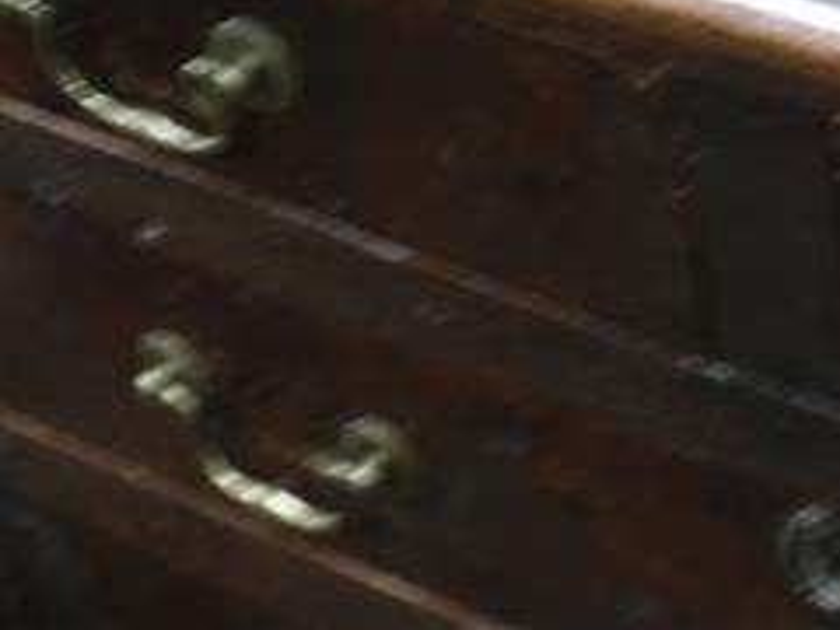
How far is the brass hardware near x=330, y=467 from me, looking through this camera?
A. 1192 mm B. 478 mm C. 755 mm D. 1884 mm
A
